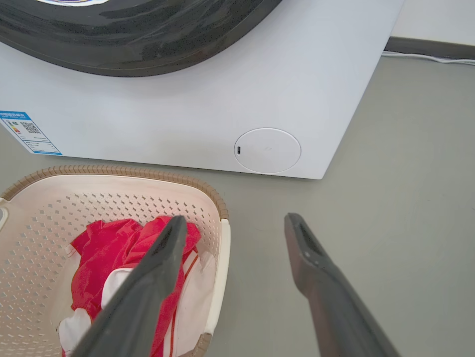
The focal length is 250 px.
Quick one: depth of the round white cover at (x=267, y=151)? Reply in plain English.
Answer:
The round white cover at (x=267, y=151) has a depth from the camera of 15.6 inches.
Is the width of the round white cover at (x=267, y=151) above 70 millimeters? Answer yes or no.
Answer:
yes
